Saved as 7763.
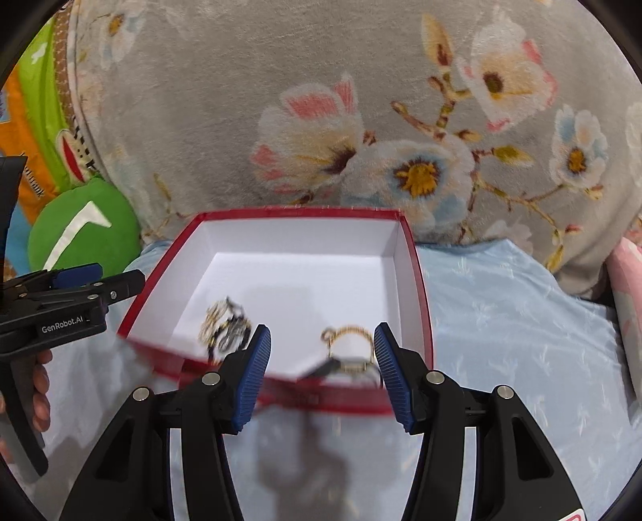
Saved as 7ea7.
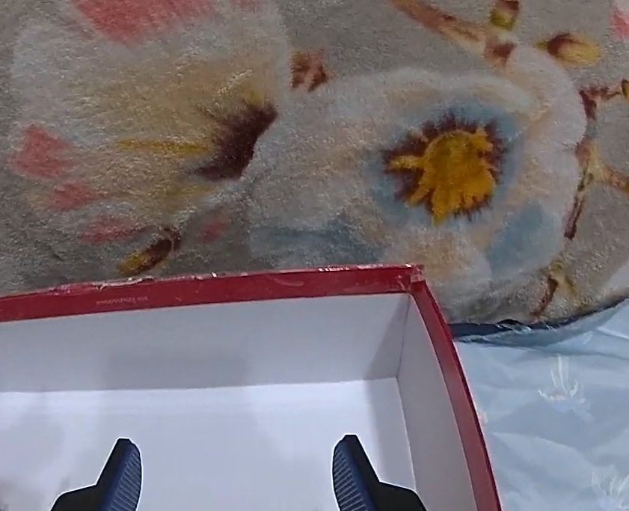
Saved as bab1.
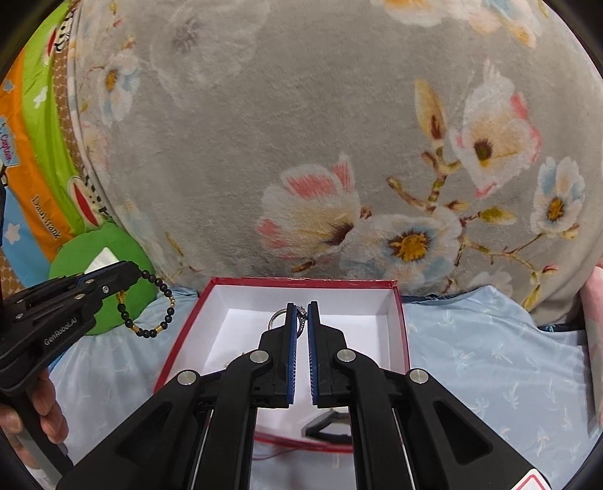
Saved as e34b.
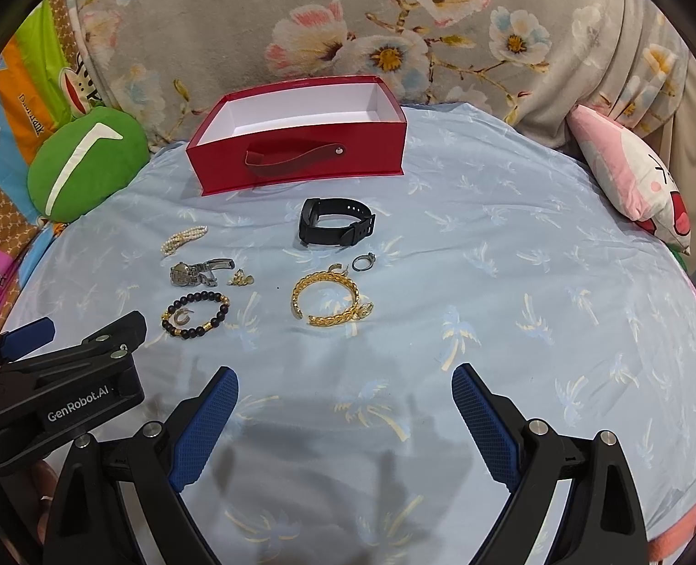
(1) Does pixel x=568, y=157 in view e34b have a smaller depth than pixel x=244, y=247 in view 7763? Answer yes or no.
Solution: No.
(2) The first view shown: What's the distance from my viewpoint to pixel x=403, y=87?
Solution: 24.6 centimeters.
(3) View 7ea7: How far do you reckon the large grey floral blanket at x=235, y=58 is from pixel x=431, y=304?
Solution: 15.3 centimeters.
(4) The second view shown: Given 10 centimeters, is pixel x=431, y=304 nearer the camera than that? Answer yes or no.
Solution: No.
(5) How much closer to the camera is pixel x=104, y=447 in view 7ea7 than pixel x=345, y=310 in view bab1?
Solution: 15.6 centimeters.
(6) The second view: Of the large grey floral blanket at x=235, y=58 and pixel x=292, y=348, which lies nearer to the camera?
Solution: The large grey floral blanket at x=235, y=58.
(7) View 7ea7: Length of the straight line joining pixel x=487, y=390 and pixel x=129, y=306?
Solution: 22.5 centimeters.
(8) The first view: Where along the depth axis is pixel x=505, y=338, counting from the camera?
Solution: 27.6 centimeters.
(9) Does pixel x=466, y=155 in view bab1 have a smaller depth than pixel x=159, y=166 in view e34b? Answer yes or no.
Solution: Yes.
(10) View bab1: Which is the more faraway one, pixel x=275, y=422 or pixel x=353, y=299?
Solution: Pixel x=353, y=299.
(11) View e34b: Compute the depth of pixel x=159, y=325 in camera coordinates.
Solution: 23.3 centimeters.
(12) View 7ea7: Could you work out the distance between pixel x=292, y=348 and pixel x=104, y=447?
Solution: 13.3 centimeters.
